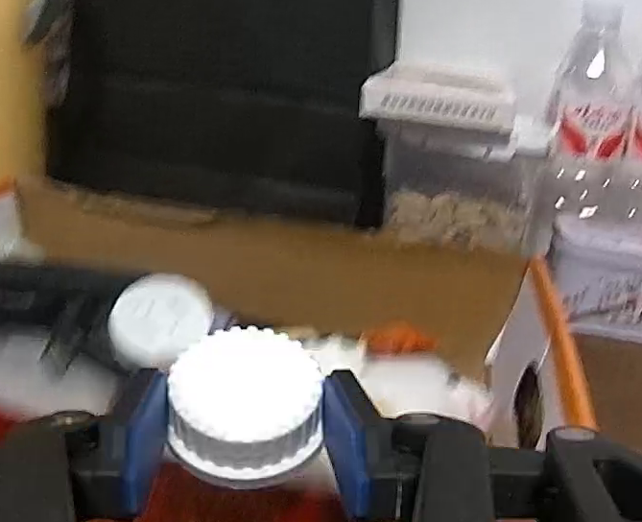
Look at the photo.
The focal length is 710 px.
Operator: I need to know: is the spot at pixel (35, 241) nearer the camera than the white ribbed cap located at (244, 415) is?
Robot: no
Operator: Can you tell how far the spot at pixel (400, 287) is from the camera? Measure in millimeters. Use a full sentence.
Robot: The spot at pixel (400, 287) lies at roughly 407 mm from the camera.
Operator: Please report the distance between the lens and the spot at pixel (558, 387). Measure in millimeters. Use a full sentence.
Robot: The distance from the camera to the spot at pixel (558, 387) is 264 mm.
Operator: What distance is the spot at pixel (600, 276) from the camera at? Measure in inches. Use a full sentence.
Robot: Along the camera's viewing axis, the spot at pixel (600, 276) is 18.2 in out.
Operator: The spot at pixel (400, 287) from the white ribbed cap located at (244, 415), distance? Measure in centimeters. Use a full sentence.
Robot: The segment joining the spot at pixel (400, 287) and the white ribbed cap located at (244, 415) has a length of 28.7 cm.
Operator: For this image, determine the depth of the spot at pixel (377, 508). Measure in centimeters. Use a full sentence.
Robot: From the lens, the spot at pixel (377, 508) is about 9.7 cm away.
